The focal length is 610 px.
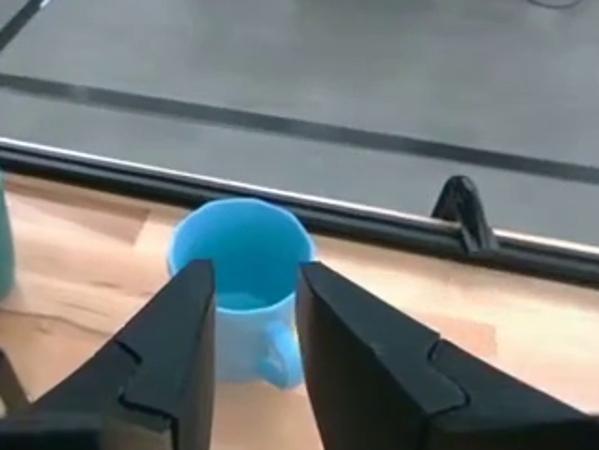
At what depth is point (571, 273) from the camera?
0.500 metres

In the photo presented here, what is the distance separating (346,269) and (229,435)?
0.521 ft

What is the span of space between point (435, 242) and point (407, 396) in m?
0.442

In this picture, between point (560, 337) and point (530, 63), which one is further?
point (530, 63)

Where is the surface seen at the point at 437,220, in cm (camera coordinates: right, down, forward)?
(10.9, -0.5, 52.2)

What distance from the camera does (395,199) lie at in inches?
67.67

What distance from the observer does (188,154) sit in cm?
177.1

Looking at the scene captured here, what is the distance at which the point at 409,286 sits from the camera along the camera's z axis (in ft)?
1.598

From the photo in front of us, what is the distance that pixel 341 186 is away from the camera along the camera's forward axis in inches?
68.29

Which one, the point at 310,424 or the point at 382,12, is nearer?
the point at 310,424

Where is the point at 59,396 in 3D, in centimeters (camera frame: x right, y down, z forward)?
(-2.4, 1.7, 5.9)

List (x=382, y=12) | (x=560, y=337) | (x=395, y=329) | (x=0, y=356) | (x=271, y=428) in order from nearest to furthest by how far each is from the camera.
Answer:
(x=395, y=329) → (x=0, y=356) → (x=271, y=428) → (x=560, y=337) → (x=382, y=12)

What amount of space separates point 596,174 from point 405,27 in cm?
87.5

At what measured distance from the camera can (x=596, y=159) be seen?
189.9 cm

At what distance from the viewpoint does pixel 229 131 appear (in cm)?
185.3

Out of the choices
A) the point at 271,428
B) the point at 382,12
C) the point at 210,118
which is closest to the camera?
the point at 271,428

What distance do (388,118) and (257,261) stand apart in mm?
1598

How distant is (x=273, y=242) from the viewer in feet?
1.346

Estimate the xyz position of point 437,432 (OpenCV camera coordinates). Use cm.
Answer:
(1.3, 2.0, 6.4)

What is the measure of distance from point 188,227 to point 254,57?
72.67 inches

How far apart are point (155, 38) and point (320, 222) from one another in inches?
73.50

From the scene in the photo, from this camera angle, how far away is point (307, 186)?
1.722 metres

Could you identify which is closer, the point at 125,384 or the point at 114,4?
the point at 125,384
